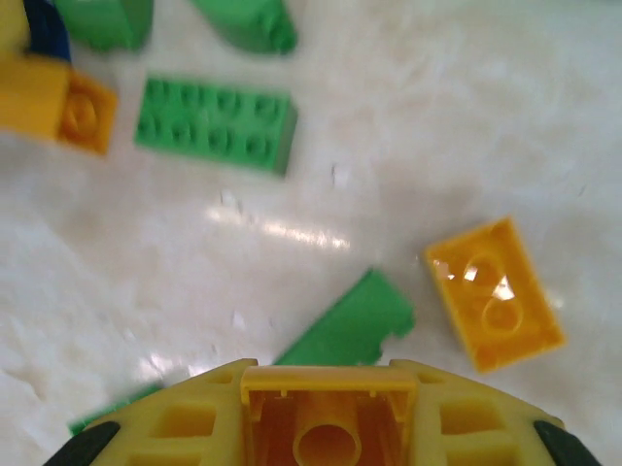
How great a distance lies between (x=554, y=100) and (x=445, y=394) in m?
0.14

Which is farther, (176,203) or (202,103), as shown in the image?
(176,203)

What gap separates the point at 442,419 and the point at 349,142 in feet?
0.40

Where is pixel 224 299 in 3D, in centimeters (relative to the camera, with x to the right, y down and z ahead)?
(-3.9, 2.8, 17.3)

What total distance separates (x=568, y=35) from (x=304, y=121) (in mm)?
110

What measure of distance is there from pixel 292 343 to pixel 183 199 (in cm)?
8.2

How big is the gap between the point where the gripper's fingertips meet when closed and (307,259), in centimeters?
7.8

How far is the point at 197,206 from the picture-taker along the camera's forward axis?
176 millimetres

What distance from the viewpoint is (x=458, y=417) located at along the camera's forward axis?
0.07m

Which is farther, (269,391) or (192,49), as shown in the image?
(192,49)

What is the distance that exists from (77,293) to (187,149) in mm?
96

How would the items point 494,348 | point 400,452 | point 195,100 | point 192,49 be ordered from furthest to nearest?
point 192,49 > point 195,100 > point 494,348 > point 400,452

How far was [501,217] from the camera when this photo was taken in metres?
0.15

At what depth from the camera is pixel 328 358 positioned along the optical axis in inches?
5.32

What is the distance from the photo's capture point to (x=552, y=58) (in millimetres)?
151

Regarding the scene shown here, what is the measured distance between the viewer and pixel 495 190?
15.4 cm

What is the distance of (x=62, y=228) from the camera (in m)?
0.19

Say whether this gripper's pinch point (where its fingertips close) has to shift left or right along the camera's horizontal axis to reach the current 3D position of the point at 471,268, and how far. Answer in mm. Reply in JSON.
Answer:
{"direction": "right", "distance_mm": 56}

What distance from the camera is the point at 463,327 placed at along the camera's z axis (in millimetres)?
134

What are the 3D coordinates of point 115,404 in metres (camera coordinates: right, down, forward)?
(-0.094, 0.080, 0.181)

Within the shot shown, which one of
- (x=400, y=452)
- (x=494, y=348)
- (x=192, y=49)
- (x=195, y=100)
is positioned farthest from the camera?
(x=192, y=49)

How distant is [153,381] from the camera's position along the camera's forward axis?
0.18m

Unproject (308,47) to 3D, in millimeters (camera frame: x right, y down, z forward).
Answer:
(-1, -84, 168)

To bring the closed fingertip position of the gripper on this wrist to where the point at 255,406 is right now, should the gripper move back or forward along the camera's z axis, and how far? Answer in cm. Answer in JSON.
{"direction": "back", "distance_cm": 2.5}

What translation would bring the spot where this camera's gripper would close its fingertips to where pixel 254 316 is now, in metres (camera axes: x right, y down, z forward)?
(-0.026, 0.000, 0.077)

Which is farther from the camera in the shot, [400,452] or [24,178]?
[24,178]

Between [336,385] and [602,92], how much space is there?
159 mm
